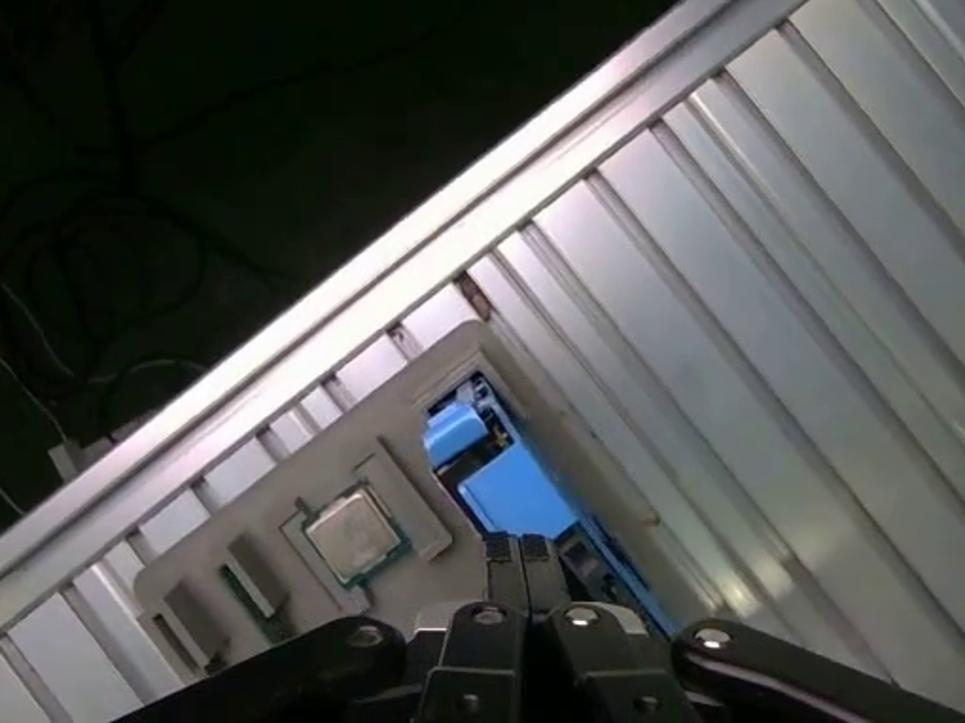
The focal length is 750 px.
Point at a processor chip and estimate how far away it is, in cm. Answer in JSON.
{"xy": [356, 538], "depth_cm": 33.3}
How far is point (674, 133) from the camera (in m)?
0.36
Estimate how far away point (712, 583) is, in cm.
35.3
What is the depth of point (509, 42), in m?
1.20
